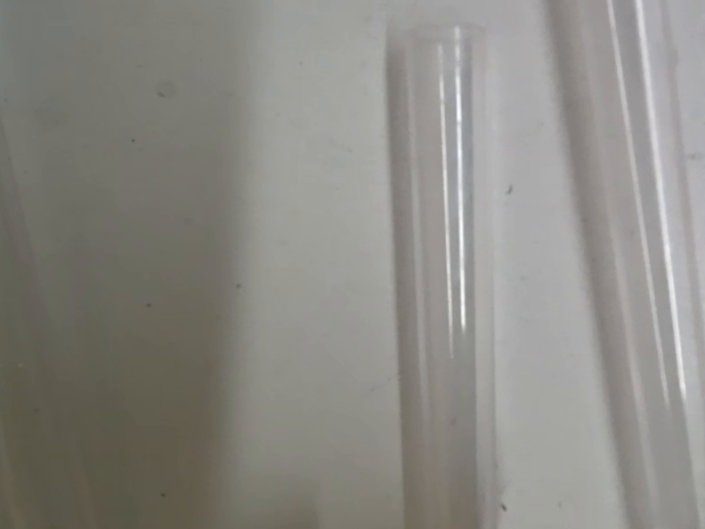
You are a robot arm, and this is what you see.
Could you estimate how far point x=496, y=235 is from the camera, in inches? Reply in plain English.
Roughly 4.4 in from the viewpoint.
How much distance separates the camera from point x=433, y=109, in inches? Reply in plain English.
Roughly 4.4 in from the viewpoint.
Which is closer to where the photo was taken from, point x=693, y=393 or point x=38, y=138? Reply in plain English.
Point x=693, y=393 is nearer.
